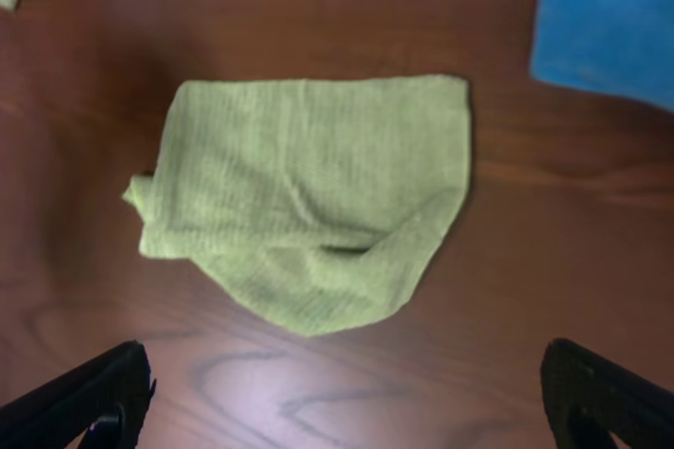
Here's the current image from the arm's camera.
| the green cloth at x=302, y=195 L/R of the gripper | left |
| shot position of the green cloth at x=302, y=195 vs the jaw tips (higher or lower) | higher |
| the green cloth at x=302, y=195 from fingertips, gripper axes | 3.5 cm left, 5.9 cm down, 27.4 cm forward |
